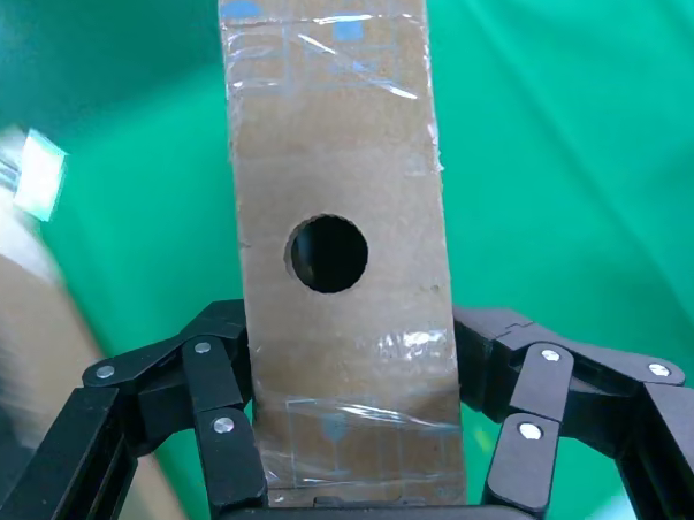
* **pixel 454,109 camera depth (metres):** 0.580
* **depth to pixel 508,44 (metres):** 0.612
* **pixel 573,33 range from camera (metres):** 0.639
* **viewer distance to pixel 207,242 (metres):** 0.488
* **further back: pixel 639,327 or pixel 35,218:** pixel 639,327
